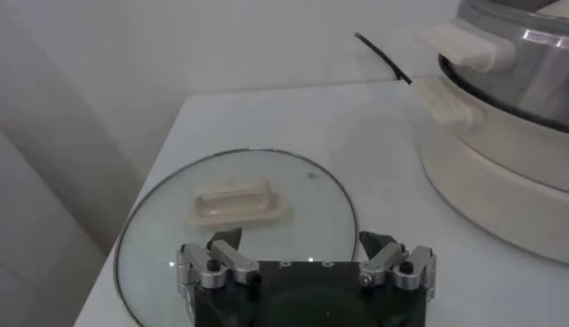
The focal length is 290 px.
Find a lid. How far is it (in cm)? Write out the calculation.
Pixel: (263, 184)
Edges: (114, 274), (339, 184)
Size in pixels = √((339 − 114)² + (274 − 184)²) = 242 px
Actual size ≈ 27.8 cm
Distance = focal length × actual size / size in pixels = 290 × 27.8 / 242 = 33.3 cm
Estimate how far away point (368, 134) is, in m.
0.47
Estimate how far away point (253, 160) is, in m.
0.43
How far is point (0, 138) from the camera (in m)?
0.50
